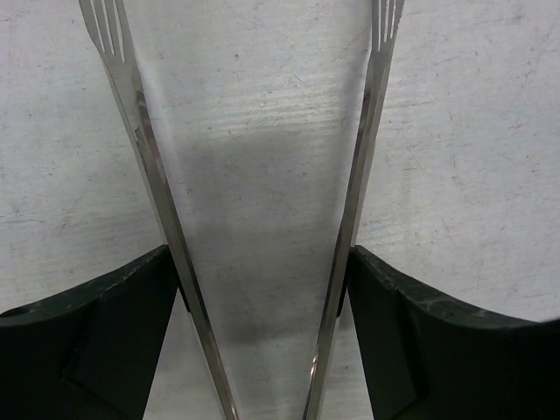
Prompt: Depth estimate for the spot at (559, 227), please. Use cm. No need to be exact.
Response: 15

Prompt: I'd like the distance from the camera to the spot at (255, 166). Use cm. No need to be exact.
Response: 15

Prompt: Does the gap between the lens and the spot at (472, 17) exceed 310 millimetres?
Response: no

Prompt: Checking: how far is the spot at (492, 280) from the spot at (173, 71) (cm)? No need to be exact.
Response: 17

